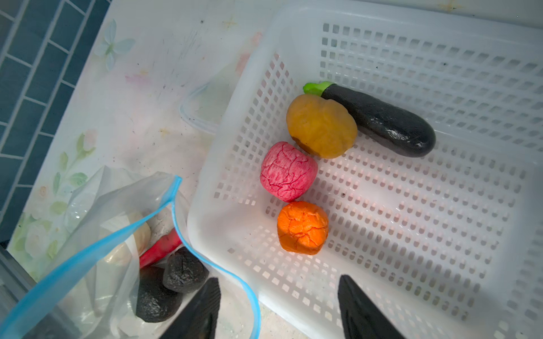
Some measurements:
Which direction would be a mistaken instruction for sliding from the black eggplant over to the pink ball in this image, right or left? right
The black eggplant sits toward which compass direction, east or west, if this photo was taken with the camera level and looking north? east
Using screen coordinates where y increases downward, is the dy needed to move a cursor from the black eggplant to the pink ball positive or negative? positive
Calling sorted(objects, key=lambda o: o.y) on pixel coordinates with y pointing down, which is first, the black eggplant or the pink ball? the black eggplant
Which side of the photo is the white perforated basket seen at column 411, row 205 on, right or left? right
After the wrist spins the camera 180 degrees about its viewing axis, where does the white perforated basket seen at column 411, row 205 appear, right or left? left
